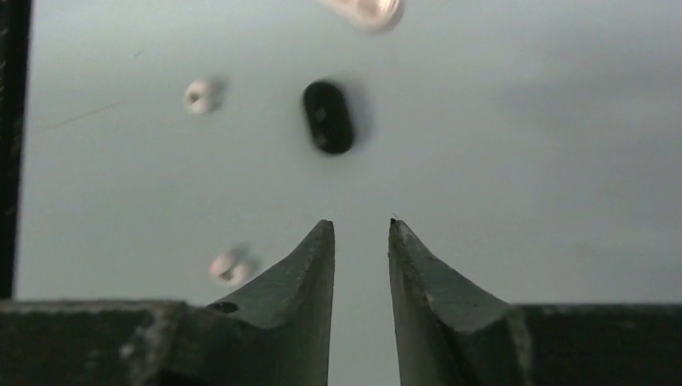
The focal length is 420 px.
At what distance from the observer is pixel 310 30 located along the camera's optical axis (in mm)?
389

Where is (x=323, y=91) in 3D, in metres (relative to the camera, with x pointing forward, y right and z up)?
(0.358, -0.014, 0.086)

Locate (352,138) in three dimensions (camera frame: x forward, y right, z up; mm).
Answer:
(357, 10, 46)

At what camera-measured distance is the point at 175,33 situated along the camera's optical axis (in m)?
0.38

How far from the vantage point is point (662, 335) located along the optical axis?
33mm

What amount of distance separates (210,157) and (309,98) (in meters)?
0.10

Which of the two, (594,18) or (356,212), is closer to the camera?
(356,212)

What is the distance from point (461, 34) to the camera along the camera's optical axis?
1.327 feet

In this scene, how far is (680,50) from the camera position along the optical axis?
1.408 ft

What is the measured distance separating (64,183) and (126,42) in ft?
0.42

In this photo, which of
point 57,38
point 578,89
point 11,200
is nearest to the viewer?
point 11,200

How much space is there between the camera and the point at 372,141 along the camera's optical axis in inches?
14.79

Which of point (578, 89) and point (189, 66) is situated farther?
point (578, 89)

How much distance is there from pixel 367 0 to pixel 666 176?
0.40m

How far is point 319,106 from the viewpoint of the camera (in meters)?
0.35

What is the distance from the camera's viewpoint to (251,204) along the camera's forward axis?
0.35m

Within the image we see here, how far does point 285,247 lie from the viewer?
0.35 meters

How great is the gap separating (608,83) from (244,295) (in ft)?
1.50

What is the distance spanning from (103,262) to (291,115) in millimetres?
189

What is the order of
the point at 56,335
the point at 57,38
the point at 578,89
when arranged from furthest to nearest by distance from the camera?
1. the point at 578,89
2. the point at 57,38
3. the point at 56,335

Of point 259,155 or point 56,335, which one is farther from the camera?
point 259,155

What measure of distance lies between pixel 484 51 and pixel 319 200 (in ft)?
0.72

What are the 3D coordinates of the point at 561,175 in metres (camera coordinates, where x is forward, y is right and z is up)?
(0.389, 0.209, 0.017)
